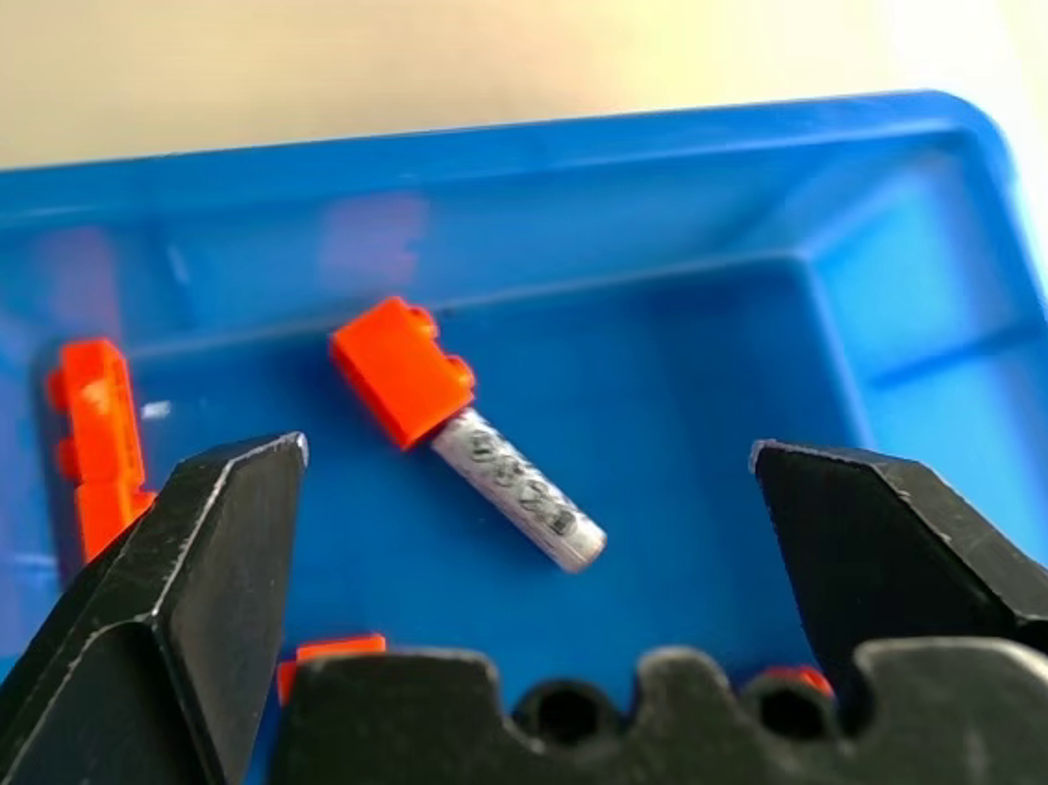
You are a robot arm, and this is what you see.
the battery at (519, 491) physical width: 0.5 in.
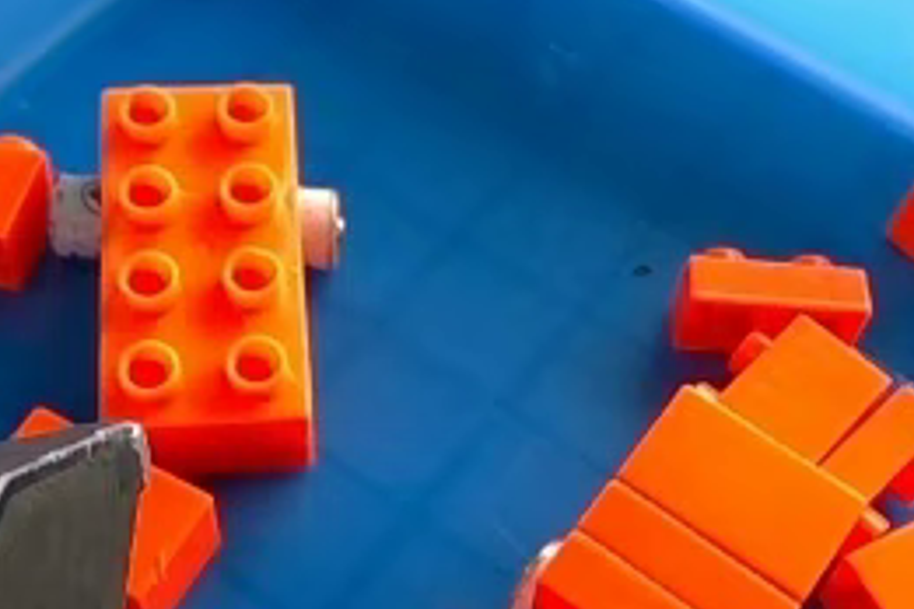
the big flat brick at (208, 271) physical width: 1.2 in.
